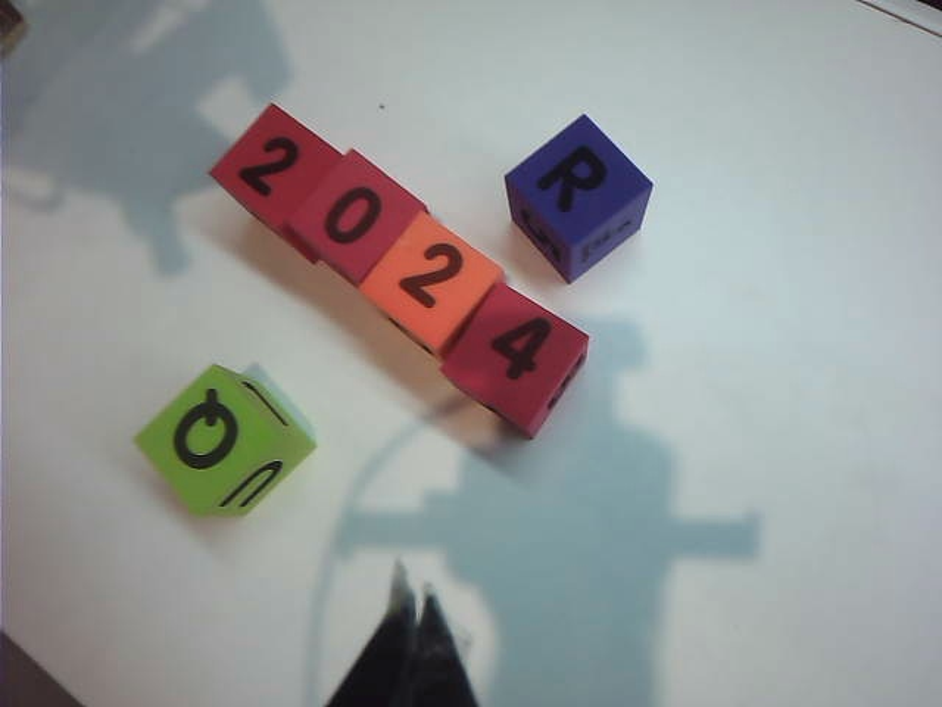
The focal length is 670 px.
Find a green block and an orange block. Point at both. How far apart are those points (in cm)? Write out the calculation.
Green block: pixel (224, 442), depth ≈ 31.1 cm
Orange block: pixel (430, 280), depth ≈ 31.7 cm
Difference in the image plane ≈ 12.1 cm
Depth difference = 31.7 − 31.1 = 0.6 cm
Straight-line distance = √(difference in the image plane² + depth difference²) = √(12.1² + 0.6²) = 12.1 cm
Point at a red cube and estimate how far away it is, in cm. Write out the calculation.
Pixel: (515, 360)
Edge pixels: (467, 326), (564, 390)
Apparent size = √((564 − 467)² + (390 − 326)²) = 116 px
Physical size ≈ 5.4 cm
Depth = focal length × physical size ÷ apparent size = 670 × 5.4 ÷ 116 = 31.2 cm
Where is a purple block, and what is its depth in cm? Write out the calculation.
Pixel: (577, 195)
Edge pixels: (530, 236), (626, 156)
Apparent size = √((626 − 530)² + (236 − 156)²) = 125 px
Physical size ≈ 6.2 cm
Depth = focal length × physical size ÷ apparent size = 670 × 6.2 ÷ 125 = 33.2 cm
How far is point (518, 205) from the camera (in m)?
0.339
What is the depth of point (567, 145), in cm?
32.5
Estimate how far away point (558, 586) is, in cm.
32.8
